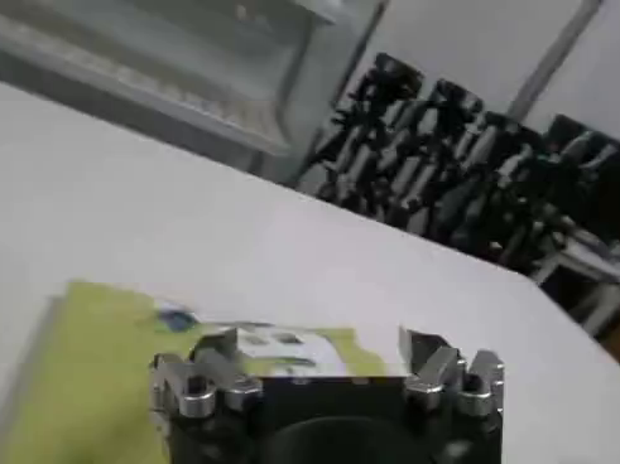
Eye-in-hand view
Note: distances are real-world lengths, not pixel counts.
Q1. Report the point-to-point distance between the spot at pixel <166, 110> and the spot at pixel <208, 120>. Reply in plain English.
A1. Around 10.4 cm, point to point.

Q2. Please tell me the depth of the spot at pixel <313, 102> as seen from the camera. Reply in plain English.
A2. It's 111.5 cm away.

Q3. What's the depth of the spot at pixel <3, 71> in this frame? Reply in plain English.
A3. Estimated at 116.3 cm.

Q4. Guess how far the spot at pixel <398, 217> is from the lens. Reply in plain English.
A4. Approximately 149.0 cm.

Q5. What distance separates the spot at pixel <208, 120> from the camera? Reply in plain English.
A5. 103.1 cm or so.

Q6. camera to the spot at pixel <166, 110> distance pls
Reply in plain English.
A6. It's about 99.9 cm away.

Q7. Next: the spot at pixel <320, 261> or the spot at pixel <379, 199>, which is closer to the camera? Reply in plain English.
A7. The nearer one is the spot at pixel <320, 261>.

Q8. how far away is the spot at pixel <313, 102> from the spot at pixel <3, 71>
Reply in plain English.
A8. I'd say 89.8 cm.

